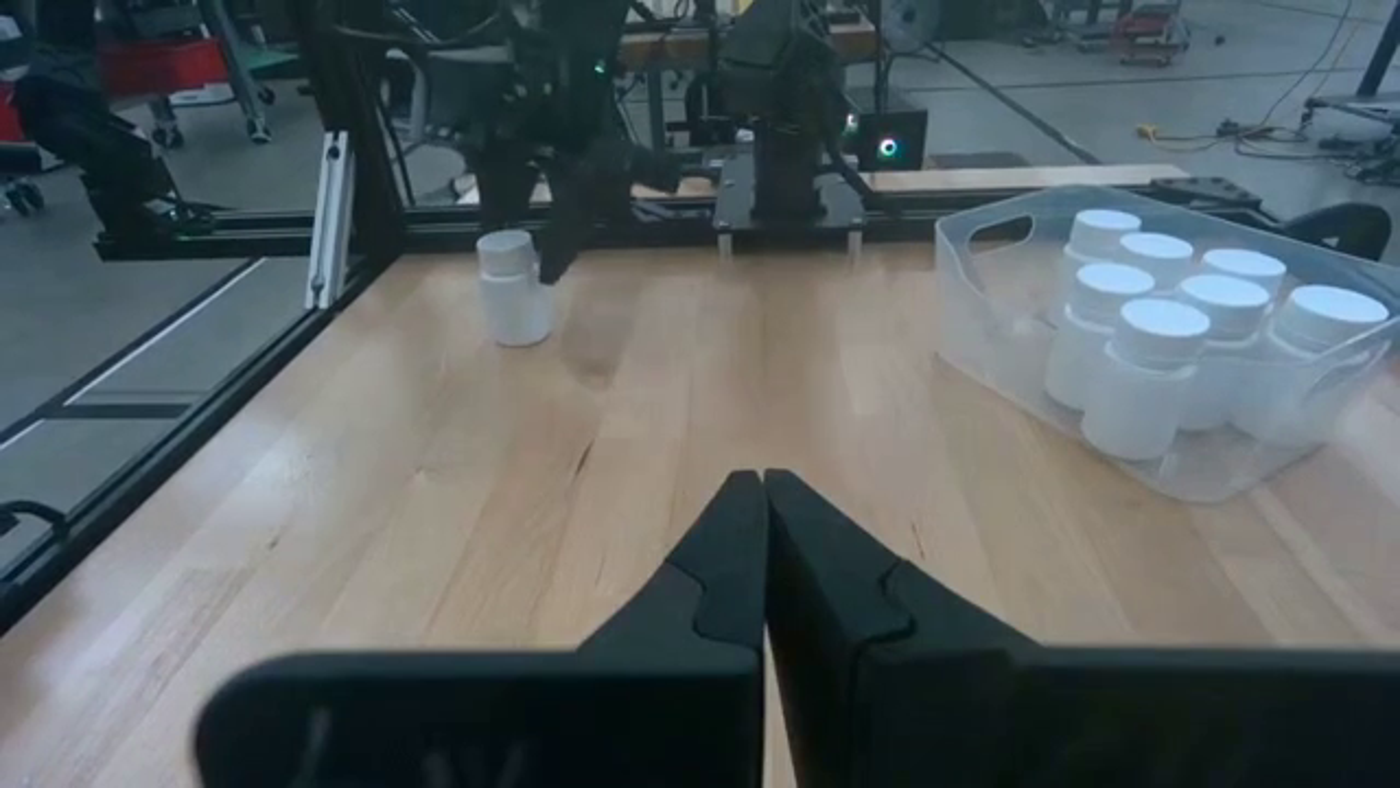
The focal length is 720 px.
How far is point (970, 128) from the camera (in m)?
3.654
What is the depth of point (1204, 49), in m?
4.632
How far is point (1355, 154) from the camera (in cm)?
323.9
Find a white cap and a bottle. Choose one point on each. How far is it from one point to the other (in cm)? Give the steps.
White cap: at (1232, 298), depth ≈ 34.0 cm
Bottle: at (1134, 406), depth ≈ 34.0 cm
Difference across the image ≈ 7.0 cm
Depth difference = 34.0 - 34.0 = 0.0 cm
Total distance = √(difference across the image² + depth difference²) = √(7.0² + 0.0²) = 7.0 cm
